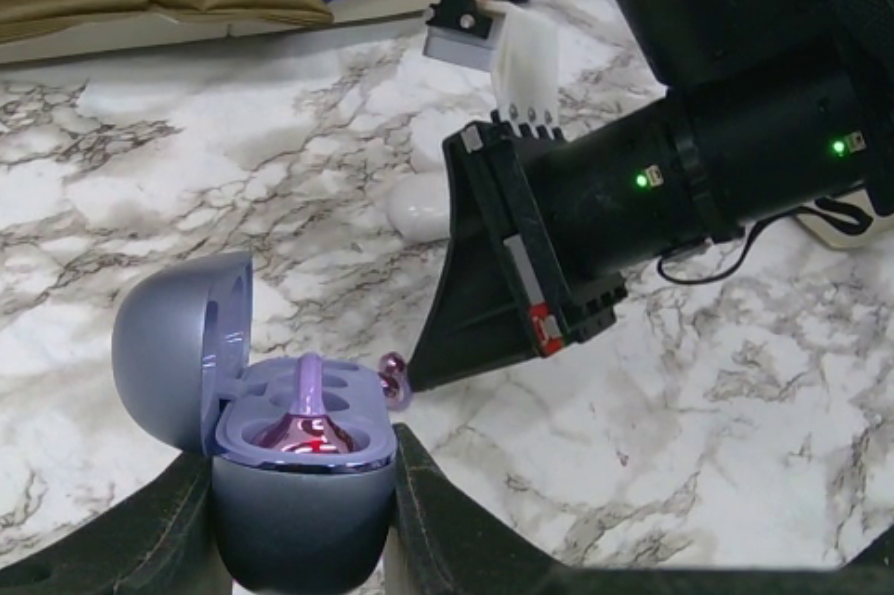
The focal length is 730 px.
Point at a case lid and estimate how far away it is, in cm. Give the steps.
Pixel: (183, 322)
Endpoints: (171, 445), (188, 260)
Apparent size = √((188 - 171)² + (445 - 260)²) = 186 px
Real size ≈ 3.2 cm
Distance = focal length · real size / apparent size = 730 · 3.2 / 186 = 12.6 cm
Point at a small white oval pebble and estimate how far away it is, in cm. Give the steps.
Pixel: (419, 201)
Endpoints: (418, 173), (418, 242)
Apparent size = 242 - 173 = 69 px
Real size ≈ 3.9 cm
Distance = focal length · real size / apparent size = 730 · 3.9 / 69 = 41.3 cm
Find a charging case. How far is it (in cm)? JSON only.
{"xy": [303, 521], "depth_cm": 9.4}
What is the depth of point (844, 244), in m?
0.529
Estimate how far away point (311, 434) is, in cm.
11.7
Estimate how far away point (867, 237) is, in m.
0.521
